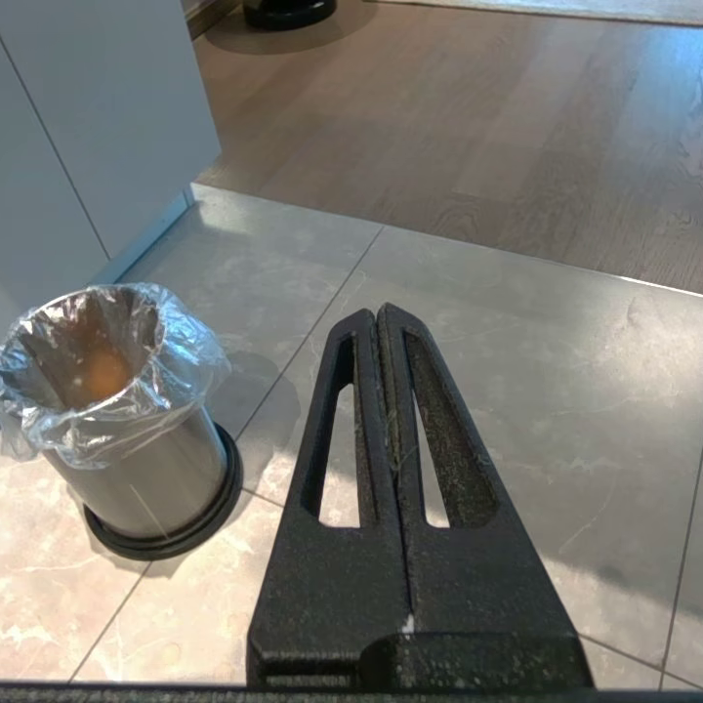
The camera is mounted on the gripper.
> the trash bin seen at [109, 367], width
Just about 22.7 cm.
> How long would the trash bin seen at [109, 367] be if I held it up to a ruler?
Around 35.9 cm, longest side.
